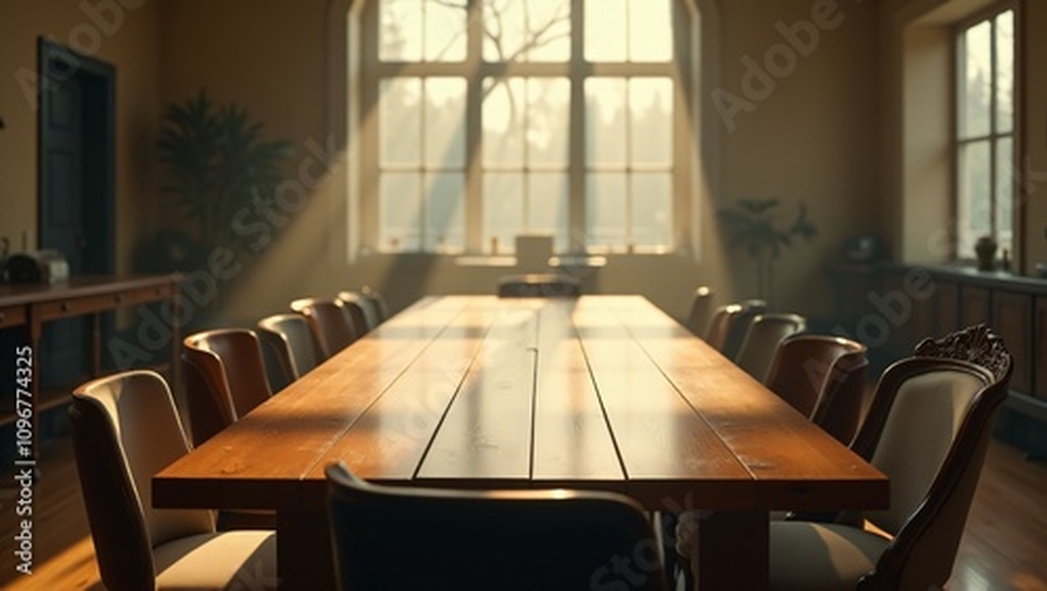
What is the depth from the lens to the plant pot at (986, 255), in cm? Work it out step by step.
Edges: (986, 235), (986, 271)
True size across the line of sight ~ 22.2 cm
Size in pixels = 271 - 235 = 36 px
Focal length ~ 1220 px
Distance from the camera = focal length * true size / size in pixels = 1220 * 22.2 / 36 = 752.3 cm
